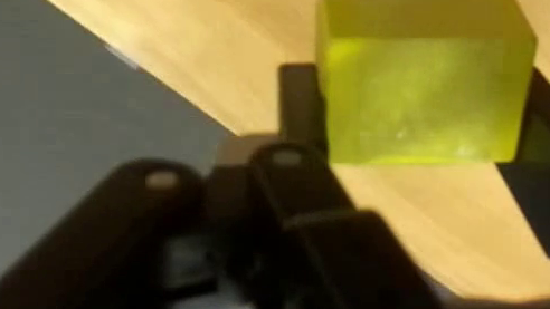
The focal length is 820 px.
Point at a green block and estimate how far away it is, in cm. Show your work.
Position in the image: (422, 50)
Edge pixels: (319, 76), (530, 76)
Size in pixels = 530 - 319 = 211 px
Actual size ≈ 3.9 cm
Distance = focal length * actual size / size in pixels = 820 * 3.9 / 211 = 15.2 cm
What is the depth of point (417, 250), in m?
0.477
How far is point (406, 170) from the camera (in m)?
0.432
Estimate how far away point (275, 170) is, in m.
0.122
